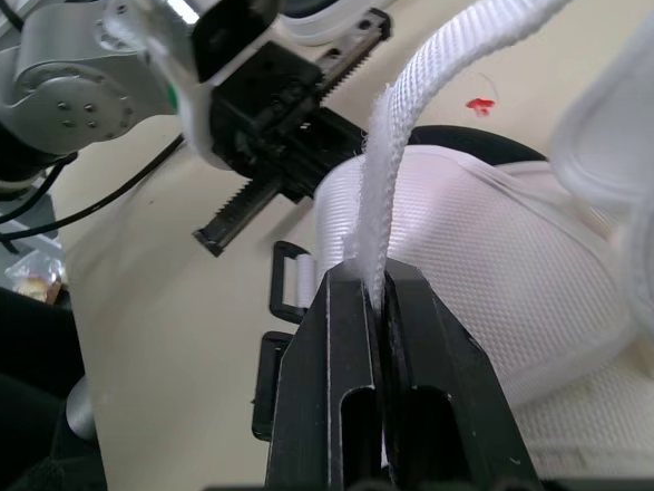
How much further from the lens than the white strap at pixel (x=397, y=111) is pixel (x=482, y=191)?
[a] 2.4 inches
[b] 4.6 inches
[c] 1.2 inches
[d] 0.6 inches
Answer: [a]
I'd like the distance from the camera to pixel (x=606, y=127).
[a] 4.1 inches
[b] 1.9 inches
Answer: [a]
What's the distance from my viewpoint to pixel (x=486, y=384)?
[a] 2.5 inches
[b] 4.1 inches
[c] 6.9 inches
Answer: [a]
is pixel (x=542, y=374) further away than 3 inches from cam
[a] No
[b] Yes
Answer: [b]
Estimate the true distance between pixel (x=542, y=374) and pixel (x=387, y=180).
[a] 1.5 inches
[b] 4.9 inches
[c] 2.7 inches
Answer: [c]
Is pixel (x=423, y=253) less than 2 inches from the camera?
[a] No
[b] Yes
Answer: [a]
